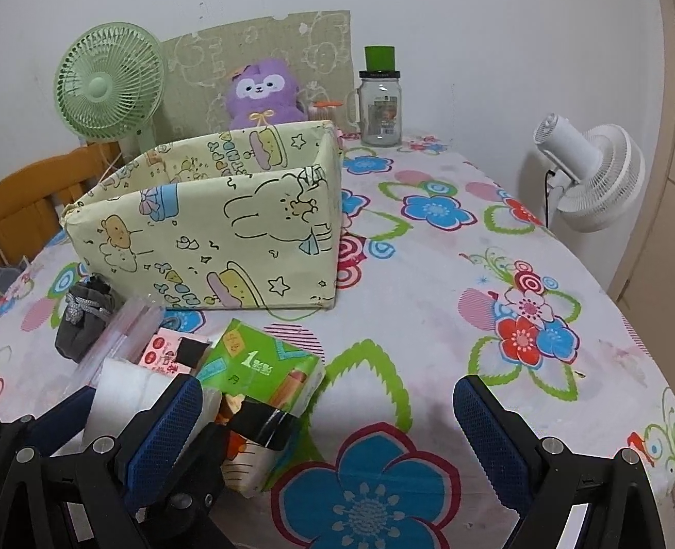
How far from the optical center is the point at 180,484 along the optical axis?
3.07 inches

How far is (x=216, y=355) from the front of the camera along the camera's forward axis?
13.9cm

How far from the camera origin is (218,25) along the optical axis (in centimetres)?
46.5

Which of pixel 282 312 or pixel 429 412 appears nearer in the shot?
pixel 429 412

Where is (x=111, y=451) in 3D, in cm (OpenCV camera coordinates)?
(-6.0, 4.6, 5.8)

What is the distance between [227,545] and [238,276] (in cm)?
15.5

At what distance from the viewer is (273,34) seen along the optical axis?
1.626ft

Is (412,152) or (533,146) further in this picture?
(533,146)

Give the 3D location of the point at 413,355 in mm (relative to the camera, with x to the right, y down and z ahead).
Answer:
(45, 47, 178)

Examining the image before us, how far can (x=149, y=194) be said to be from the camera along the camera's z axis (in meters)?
0.15

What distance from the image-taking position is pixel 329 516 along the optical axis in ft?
0.35

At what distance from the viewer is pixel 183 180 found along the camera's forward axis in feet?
0.96

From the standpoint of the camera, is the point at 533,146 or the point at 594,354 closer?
the point at 594,354

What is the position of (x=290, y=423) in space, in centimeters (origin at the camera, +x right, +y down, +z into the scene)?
(-2.0, 6.3, 12.4)

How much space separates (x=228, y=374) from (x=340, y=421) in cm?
6.1

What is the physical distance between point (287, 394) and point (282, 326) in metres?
0.08

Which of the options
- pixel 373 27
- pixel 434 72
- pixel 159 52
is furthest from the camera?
pixel 434 72

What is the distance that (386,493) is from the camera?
0.12 m

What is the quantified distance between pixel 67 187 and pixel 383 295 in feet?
2.79

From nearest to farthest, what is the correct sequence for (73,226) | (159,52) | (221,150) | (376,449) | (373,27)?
(376,449), (73,226), (221,150), (159,52), (373,27)

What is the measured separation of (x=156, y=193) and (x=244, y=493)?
0.16 m

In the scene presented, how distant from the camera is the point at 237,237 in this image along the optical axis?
0.572 ft

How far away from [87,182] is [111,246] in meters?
0.68
